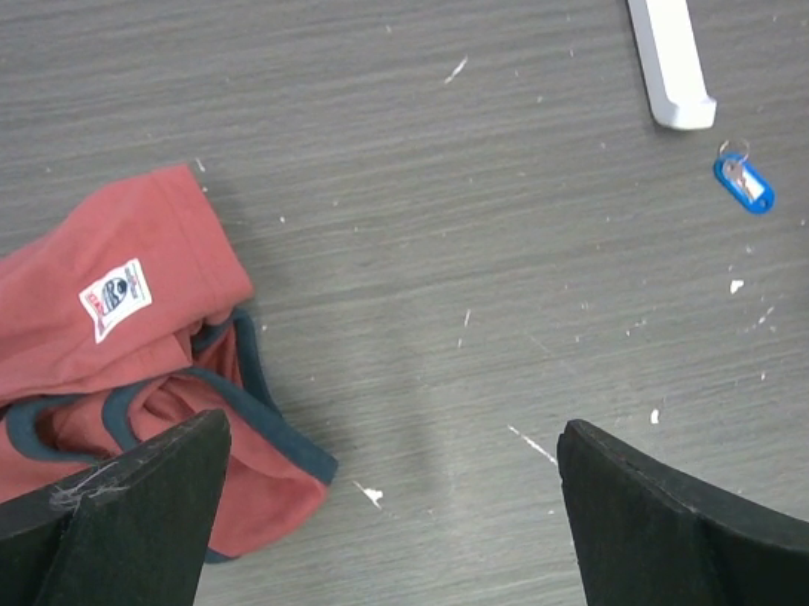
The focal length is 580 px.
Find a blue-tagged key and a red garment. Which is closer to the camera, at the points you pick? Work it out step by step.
Blue-tagged key: at (745, 184), depth ≈ 39.4 cm
Red garment: at (106, 326), depth ≈ 31.3 cm
Comparison: 31.3 < 39.4
Closer: red garment
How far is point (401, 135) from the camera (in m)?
0.393
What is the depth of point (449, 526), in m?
0.364
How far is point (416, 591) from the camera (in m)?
0.359
